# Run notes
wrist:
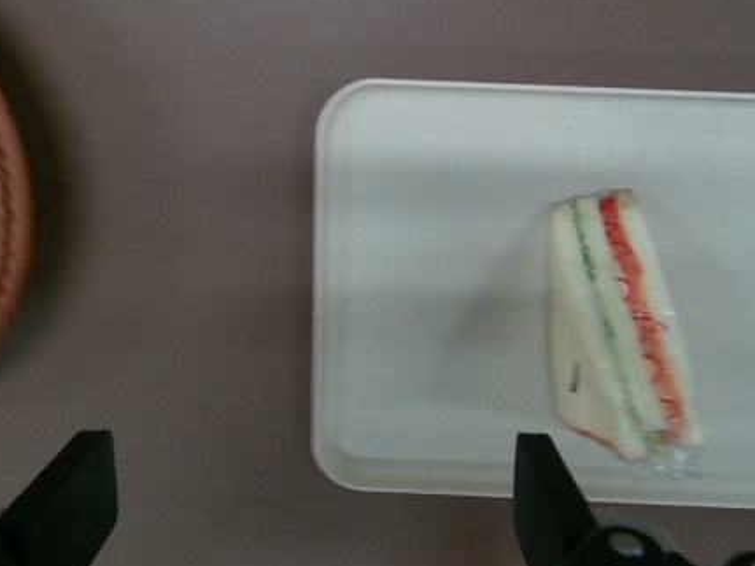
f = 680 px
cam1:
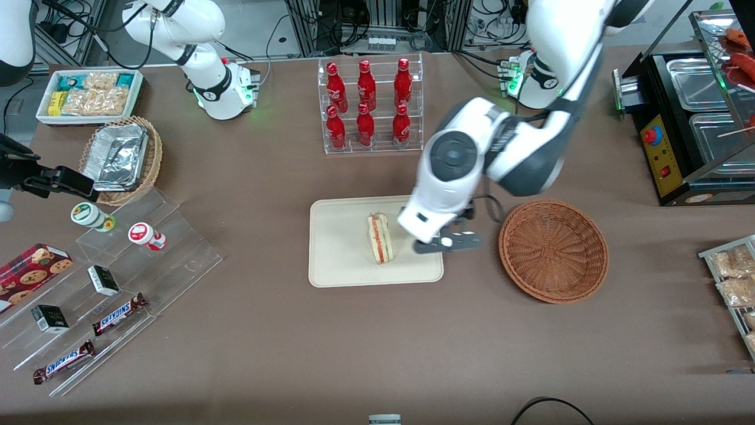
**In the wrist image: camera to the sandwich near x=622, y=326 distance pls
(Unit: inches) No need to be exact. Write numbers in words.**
Fourteen inches

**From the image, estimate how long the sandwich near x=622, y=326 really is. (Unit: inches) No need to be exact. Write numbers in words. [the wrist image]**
Six inches

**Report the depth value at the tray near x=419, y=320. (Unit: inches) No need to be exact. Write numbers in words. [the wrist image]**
Seventeen inches

